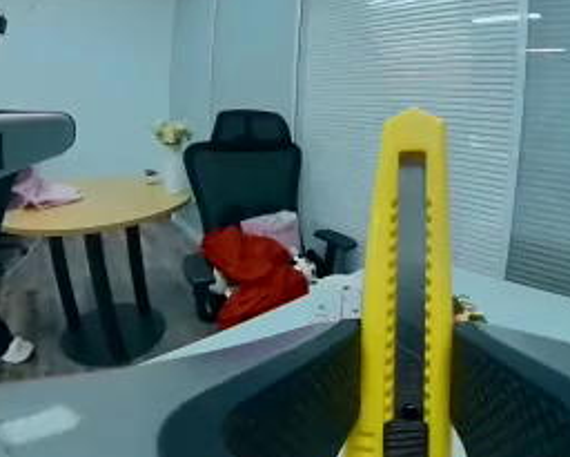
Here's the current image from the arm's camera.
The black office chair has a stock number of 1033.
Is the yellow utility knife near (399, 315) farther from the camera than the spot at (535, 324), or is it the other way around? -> the spot at (535, 324)
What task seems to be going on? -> A gripper is holding up a utility knife, perhaps to move it somewhere.
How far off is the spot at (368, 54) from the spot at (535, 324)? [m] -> approximately 1.07 metres
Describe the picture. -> A gripper holds a yellow utility knife in an office with a black chair, a round wooden table and window blinds.
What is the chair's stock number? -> 1033
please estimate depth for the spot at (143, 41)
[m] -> approximately 3.00 metres
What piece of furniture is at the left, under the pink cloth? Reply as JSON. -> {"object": "round wooden table"}
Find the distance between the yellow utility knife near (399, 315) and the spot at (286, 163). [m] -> approximately 1.47 metres
